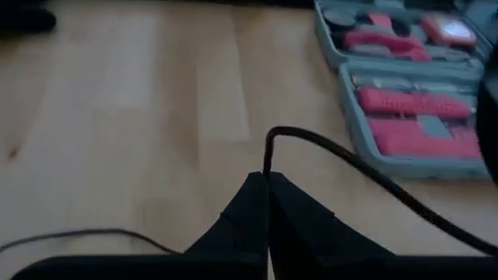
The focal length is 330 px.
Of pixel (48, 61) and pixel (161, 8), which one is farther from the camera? Pixel (161, 8).
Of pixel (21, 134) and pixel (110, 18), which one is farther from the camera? Pixel (110, 18).
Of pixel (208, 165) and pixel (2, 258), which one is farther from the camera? Pixel (208, 165).
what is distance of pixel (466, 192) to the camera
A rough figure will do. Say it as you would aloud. Twenty-seven centimetres.
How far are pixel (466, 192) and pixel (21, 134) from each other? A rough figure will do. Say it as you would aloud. Thirty-five centimetres.
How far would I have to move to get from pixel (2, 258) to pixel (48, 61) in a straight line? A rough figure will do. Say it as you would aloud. Nineteen centimetres.
